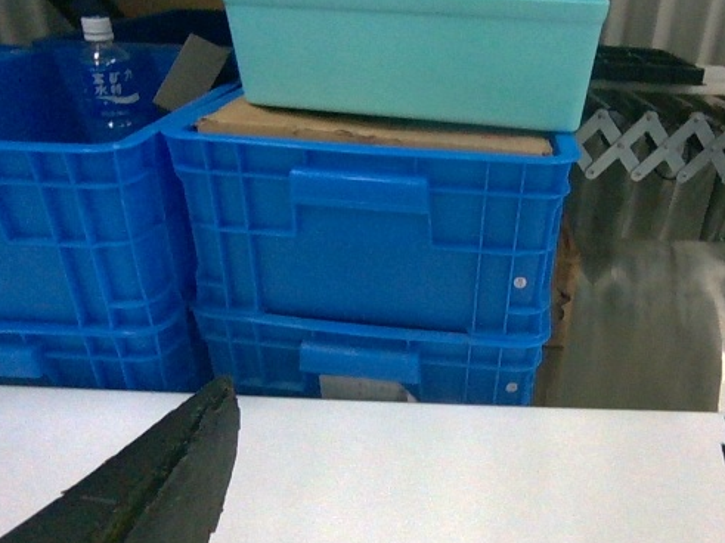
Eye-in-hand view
**how much do we shift the wrist sideways to center the fingers on the teal tub
In mm, please.**
Left by 58 mm

**Forward distance along the gripper's axis, fingertips to the teal tub in mm?**
427 mm

